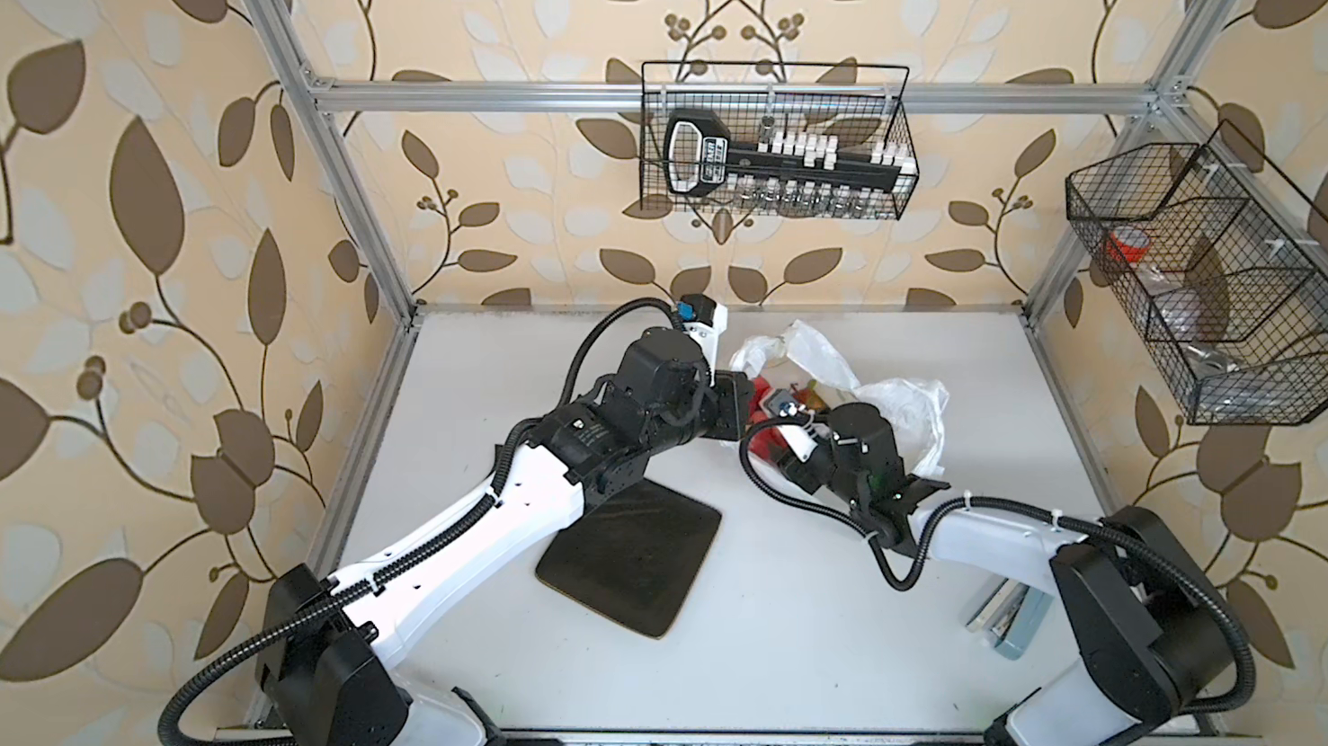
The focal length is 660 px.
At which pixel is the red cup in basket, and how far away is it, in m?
(1127, 244), 0.893 m
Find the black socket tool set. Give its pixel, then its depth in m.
(702, 160), 0.863 m
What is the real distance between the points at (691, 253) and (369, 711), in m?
0.884
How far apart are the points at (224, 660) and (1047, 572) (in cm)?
54.7
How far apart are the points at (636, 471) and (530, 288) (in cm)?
76.7
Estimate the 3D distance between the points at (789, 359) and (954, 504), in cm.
31.8
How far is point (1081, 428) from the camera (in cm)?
111.8
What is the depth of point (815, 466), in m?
0.806
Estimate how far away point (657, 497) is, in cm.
97.6
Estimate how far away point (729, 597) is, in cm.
89.0
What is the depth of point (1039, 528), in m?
0.539
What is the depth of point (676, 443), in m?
0.622
